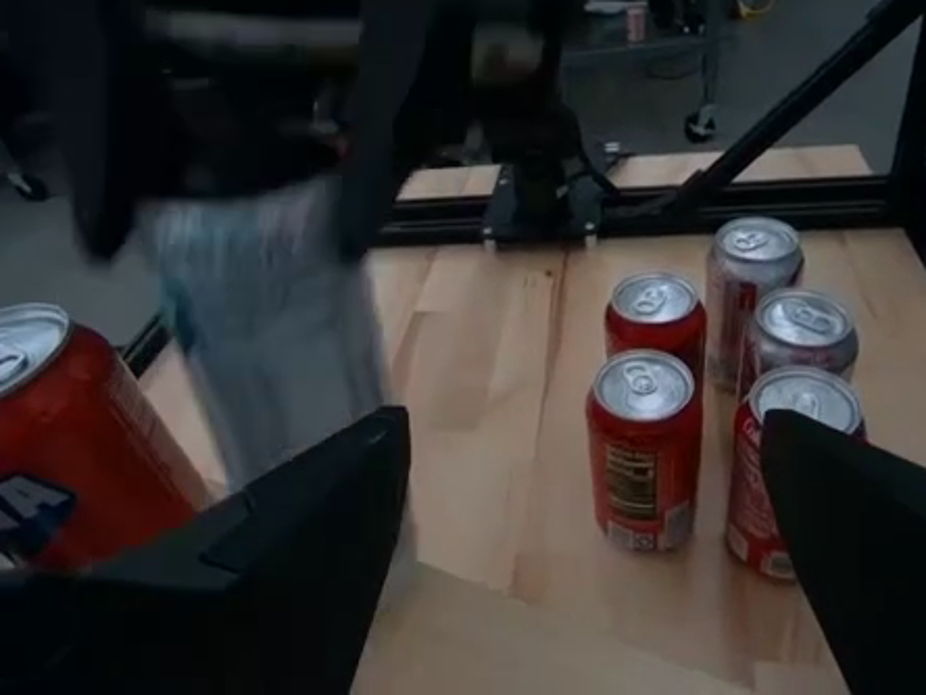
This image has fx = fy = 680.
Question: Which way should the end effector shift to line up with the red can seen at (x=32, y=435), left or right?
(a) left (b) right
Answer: (a) left

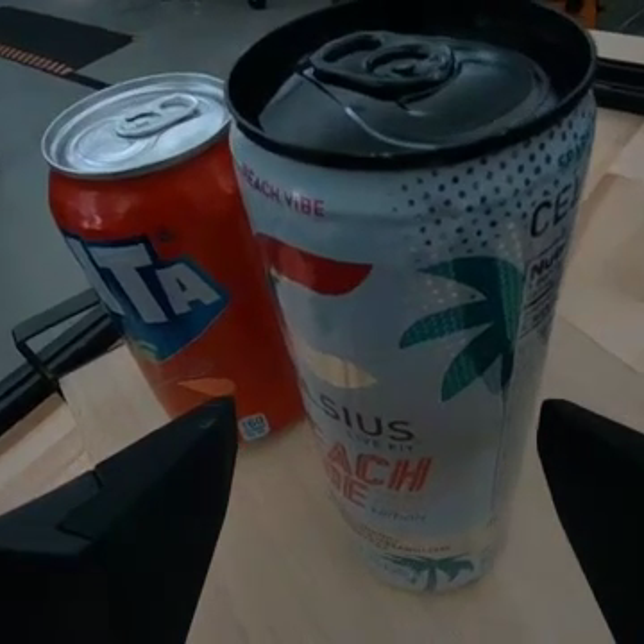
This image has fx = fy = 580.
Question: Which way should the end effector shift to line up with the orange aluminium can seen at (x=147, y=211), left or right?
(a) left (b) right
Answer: (a) left

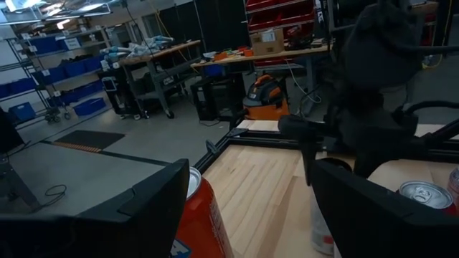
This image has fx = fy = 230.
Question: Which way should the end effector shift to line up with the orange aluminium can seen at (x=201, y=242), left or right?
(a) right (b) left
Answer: (b) left

